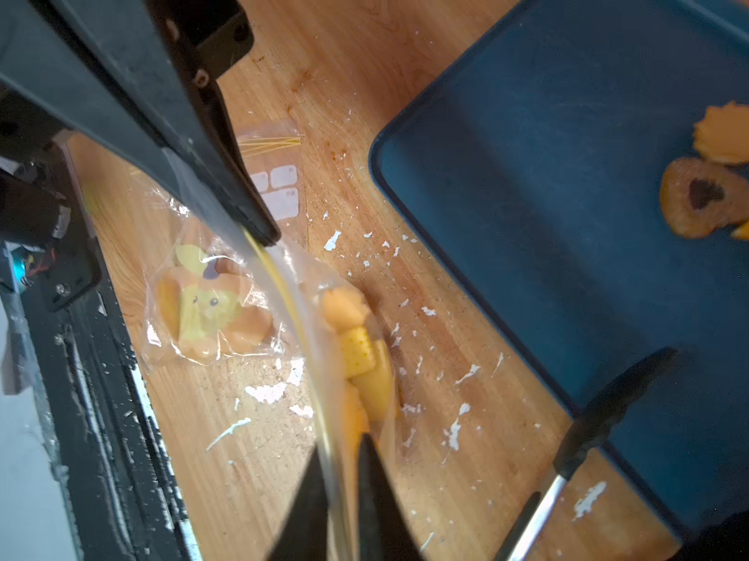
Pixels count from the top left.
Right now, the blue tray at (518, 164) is 24.9 cm from the gripper tips.
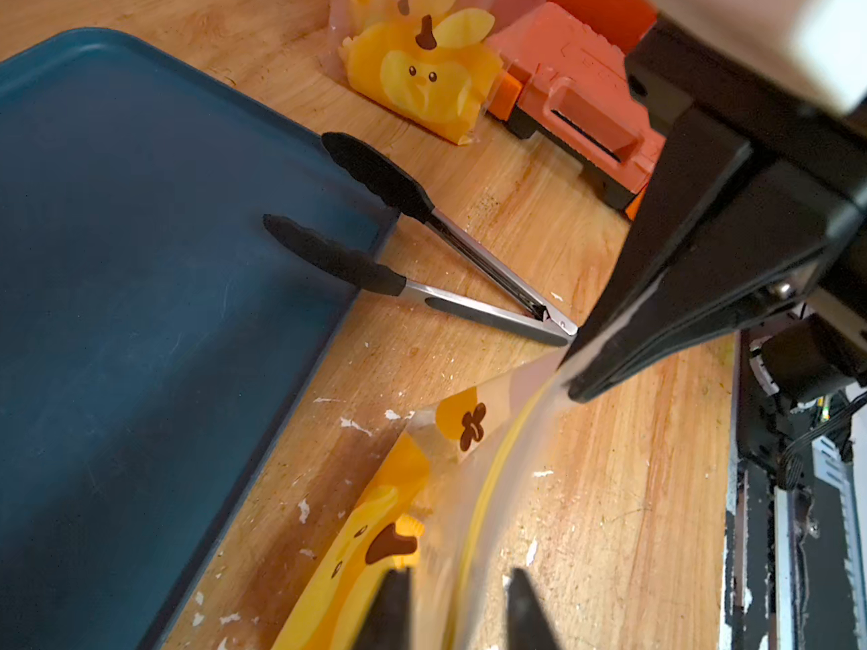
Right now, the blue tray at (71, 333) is 26.2 cm from the gripper tips.
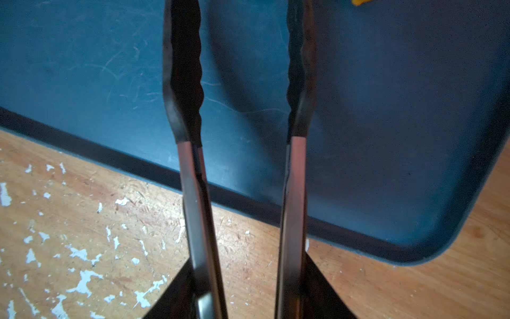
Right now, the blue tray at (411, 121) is 13.9 cm from the gripper tips.
